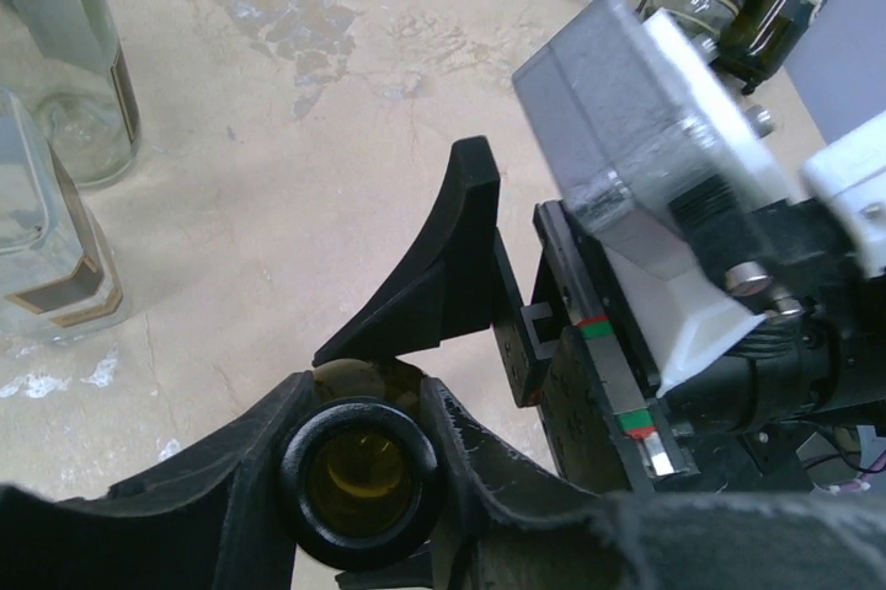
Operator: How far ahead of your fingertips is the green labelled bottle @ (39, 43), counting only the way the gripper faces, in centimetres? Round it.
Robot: Roughly 16 cm
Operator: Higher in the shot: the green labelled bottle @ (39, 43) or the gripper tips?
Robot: The green labelled bottle @ (39, 43)
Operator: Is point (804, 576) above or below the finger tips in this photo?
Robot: Below
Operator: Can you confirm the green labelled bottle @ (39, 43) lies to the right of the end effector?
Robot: No
